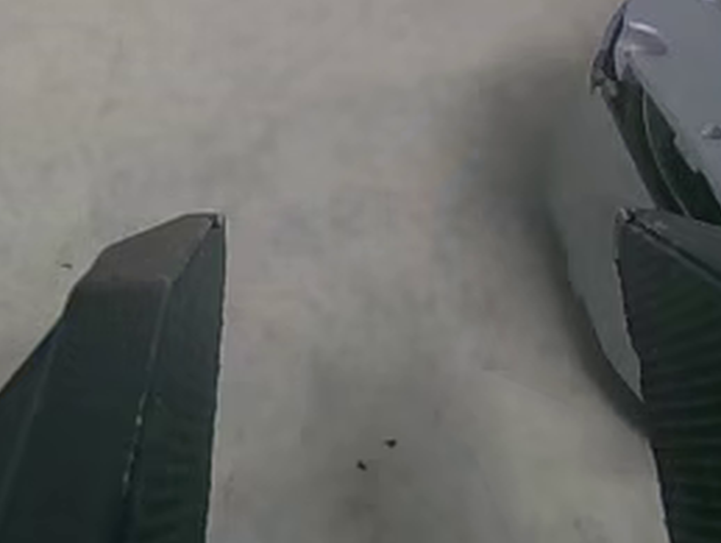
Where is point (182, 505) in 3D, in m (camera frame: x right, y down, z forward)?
(-0.013, 0.018, 0.084)

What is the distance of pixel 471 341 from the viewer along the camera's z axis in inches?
5.45

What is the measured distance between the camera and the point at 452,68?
16.6 centimetres

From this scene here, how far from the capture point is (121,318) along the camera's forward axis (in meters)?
0.079

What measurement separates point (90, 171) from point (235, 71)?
0.091 feet

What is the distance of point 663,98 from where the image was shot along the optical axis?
12.2cm

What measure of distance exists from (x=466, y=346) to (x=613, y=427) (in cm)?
2.0

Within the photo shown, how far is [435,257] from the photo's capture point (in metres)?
0.145

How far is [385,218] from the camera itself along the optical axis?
0.147 meters

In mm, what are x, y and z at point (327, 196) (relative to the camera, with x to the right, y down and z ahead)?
(-5, -10, 148)

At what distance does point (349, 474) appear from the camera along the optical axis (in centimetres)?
12.4

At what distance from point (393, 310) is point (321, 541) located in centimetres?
3.2

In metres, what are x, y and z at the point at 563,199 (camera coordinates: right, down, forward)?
(0.027, -0.010, 0.146)

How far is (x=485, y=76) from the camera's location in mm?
166

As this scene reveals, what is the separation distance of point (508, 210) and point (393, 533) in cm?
5.0

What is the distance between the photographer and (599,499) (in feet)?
0.422

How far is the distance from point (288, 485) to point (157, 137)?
54mm

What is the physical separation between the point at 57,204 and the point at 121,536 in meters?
0.084
